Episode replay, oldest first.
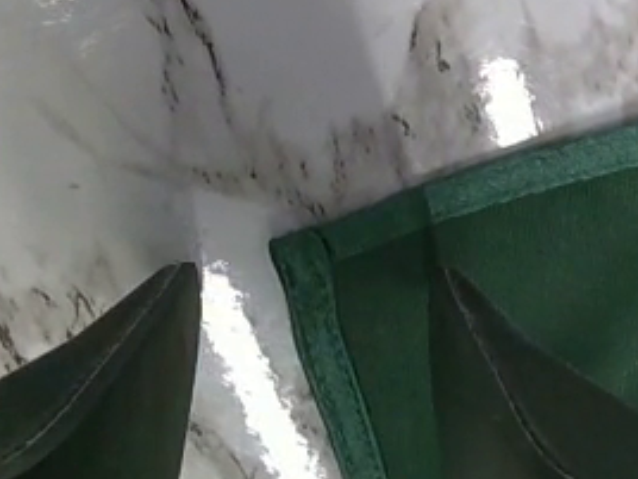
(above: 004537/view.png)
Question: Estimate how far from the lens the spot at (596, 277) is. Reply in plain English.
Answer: The depth of the spot at (596, 277) is 16.0 centimetres.

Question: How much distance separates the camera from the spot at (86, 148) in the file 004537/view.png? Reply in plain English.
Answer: Measured from the camera, the spot at (86, 148) in the file 004537/view.png is 14.4 centimetres away.

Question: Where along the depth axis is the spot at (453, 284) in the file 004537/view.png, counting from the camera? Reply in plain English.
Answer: Relative to the camera, the spot at (453, 284) in the file 004537/view.png sits at a depth of 13.9 centimetres.

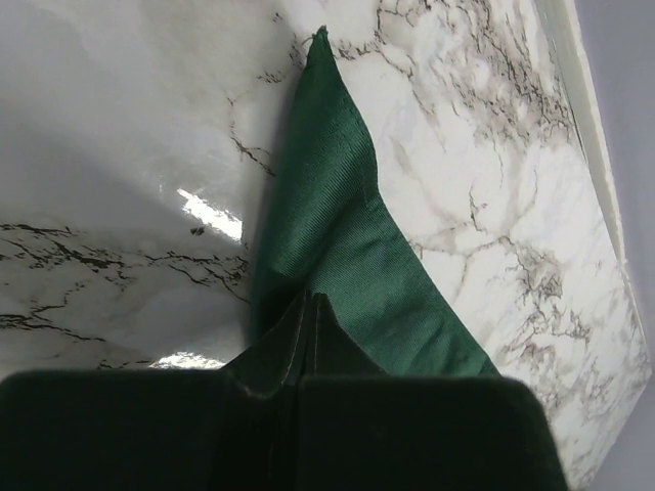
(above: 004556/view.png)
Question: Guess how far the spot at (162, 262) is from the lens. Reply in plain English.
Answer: Along the camera's viewing axis, the spot at (162, 262) is 11.6 centimetres out.

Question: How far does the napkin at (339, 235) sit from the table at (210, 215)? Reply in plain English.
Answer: A straight line from the table at (210, 215) to the napkin at (339, 235) would be 5.2 centimetres long.

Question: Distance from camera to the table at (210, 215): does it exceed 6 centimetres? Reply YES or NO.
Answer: YES

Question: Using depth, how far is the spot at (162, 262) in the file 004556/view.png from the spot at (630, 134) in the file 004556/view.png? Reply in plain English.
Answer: The Euclidean distance from the spot at (162, 262) in the file 004556/view.png to the spot at (630, 134) in the file 004556/view.png measures 30.1 centimetres.

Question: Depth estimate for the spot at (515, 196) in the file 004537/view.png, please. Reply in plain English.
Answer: The camera sees the spot at (515, 196) in the file 004537/view.png at a depth of 15.2 centimetres.

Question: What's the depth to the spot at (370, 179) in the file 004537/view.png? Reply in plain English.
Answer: Measured from the camera, the spot at (370, 179) in the file 004537/view.png is 14.9 centimetres away.

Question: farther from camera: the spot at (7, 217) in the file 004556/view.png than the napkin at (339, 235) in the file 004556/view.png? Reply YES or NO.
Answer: NO

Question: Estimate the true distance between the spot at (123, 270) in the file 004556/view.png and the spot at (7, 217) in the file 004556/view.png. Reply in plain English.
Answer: The actual distance between the spot at (123, 270) in the file 004556/view.png and the spot at (7, 217) in the file 004556/view.png is close to 2.9 centimetres.

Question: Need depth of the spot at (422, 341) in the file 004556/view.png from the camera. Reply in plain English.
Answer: Measured from the camera, the spot at (422, 341) in the file 004556/view.png is 21.3 centimetres away.

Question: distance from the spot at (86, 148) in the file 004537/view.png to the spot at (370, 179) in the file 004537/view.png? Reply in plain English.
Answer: In the real scene, the spot at (86, 148) in the file 004537/view.png and the spot at (370, 179) in the file 004537/view.png are separated by 4.4 centimetres, point to point.

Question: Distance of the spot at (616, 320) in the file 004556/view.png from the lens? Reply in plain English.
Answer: The range from the camera to the spot at (616, 320) in the file 004556/view.png is 46.2 centimetres.

